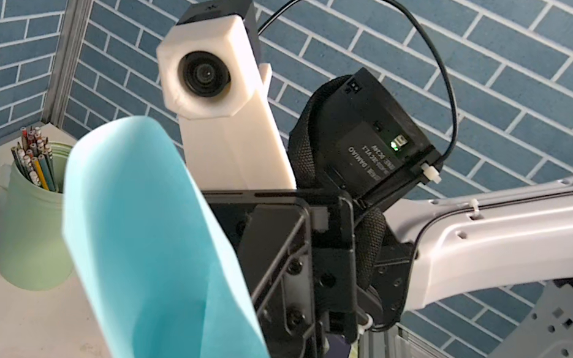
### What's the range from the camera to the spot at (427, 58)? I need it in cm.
Approximately 65 centimetres.

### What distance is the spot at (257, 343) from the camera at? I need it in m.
Somewhere near 0.09 metres.

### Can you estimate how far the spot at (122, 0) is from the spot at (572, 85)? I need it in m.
Close to 0.69 metres.

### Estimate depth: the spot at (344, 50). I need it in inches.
26 inches from the camera.

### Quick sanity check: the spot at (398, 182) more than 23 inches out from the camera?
no

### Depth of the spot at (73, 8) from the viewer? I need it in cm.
67 centimetres, roughly.

